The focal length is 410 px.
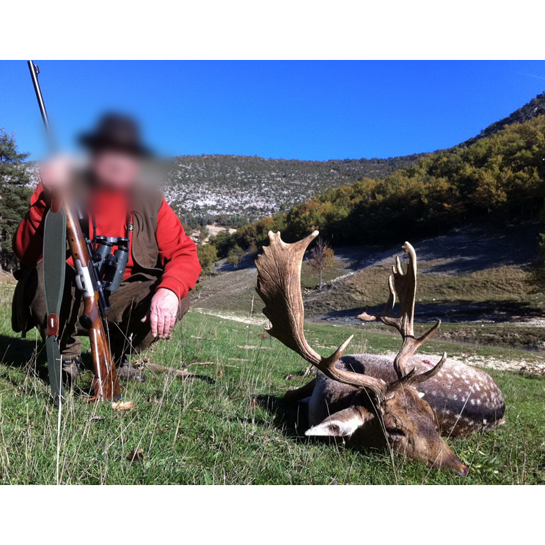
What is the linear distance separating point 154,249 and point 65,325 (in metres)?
1.13

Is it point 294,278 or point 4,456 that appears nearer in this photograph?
point 4,456

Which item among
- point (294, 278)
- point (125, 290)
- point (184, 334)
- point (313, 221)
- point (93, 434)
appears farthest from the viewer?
point (313, 221)

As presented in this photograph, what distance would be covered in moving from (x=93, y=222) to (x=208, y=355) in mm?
3466

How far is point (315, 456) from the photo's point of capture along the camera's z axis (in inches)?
124

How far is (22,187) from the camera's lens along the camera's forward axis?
36.8 meters

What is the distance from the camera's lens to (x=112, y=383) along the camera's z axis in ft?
11.3

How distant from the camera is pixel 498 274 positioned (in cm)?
4925

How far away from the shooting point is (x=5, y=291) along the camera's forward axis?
1486cm

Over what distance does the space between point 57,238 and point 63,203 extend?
0.30 metres

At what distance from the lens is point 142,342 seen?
4.49 meters

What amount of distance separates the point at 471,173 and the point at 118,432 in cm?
8163

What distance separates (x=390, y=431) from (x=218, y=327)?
40.9ft

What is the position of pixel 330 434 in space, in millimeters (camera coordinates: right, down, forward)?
(465, 1297, 3281)

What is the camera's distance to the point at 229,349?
25.5 ft

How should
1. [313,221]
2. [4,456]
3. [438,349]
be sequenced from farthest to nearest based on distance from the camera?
[313,221]
[438,349]
[4,456]

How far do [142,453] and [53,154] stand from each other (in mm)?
2486

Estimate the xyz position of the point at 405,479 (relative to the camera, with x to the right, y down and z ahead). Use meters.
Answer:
(0.94, 1.46, 2.91)

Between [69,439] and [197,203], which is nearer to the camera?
[69,439]

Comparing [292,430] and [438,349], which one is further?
[438,349]

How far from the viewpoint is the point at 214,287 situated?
61.2 metres

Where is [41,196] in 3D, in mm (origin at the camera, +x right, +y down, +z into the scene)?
(-2198, -722, 3906)

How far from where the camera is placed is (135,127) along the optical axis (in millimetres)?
3592
